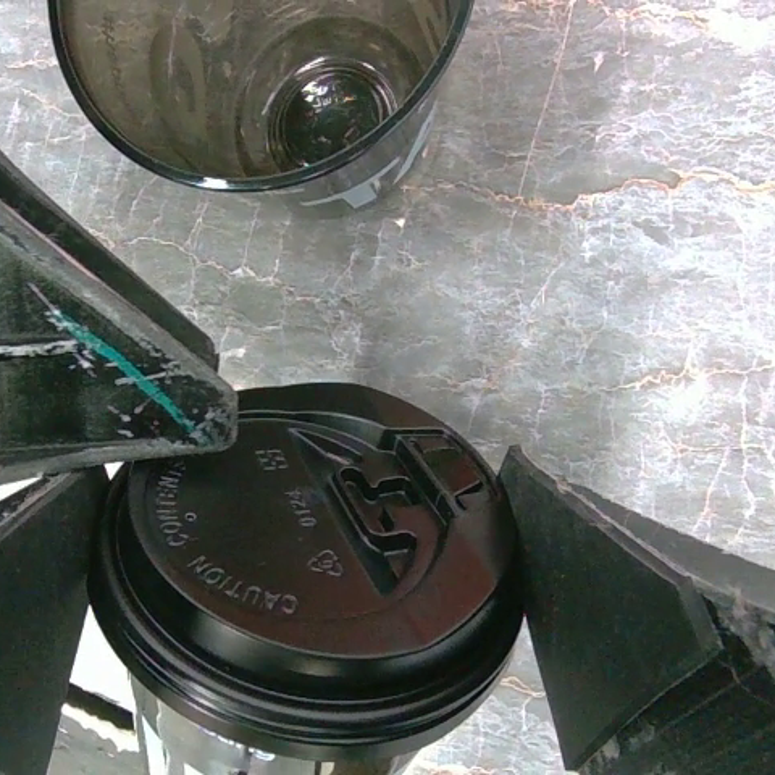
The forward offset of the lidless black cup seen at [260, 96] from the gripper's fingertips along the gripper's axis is 14 cm.
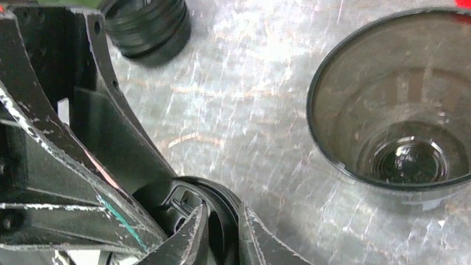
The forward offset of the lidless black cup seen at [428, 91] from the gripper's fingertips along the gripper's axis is 8 cm.
